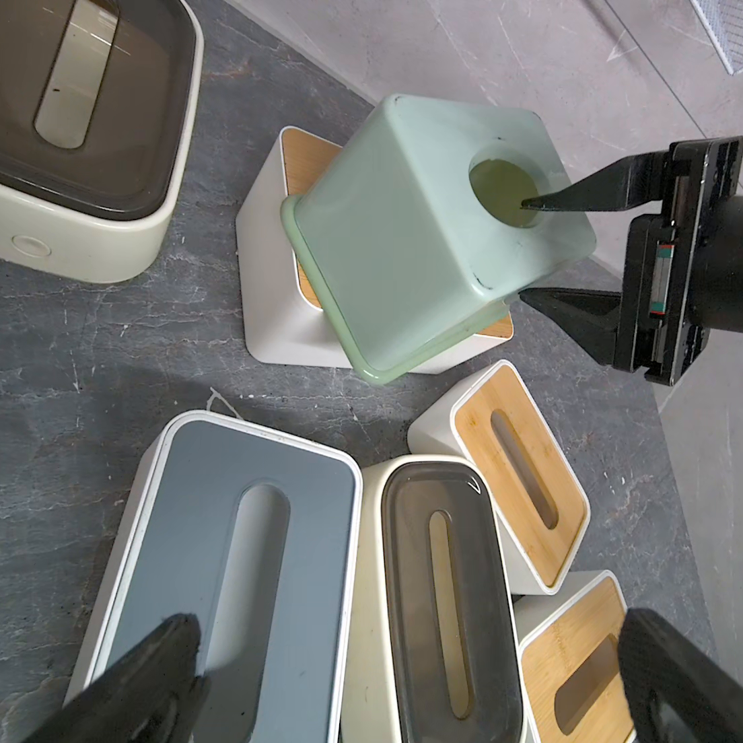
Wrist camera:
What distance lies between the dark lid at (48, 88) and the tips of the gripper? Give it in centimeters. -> 31.8 centimeters
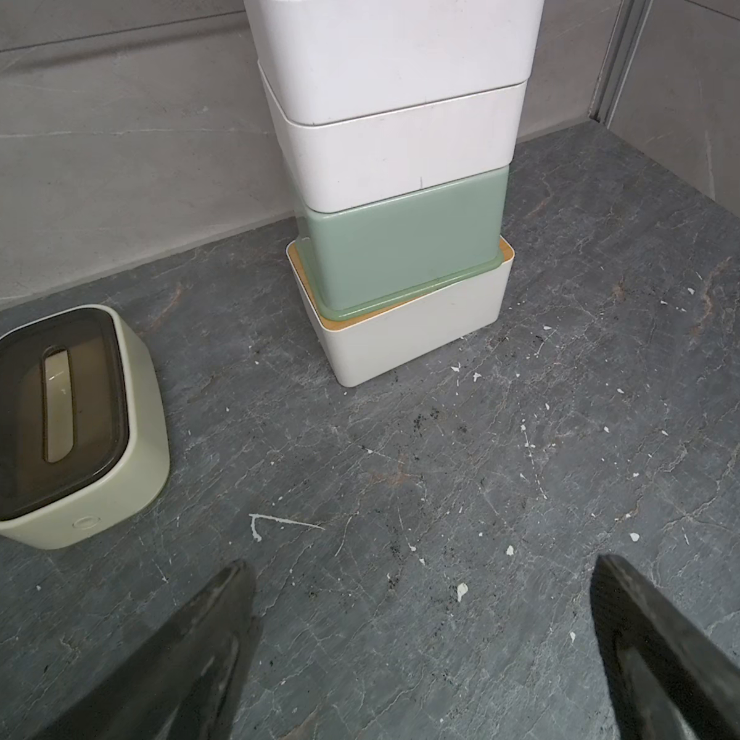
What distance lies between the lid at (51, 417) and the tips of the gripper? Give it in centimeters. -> 41.0 centimeters
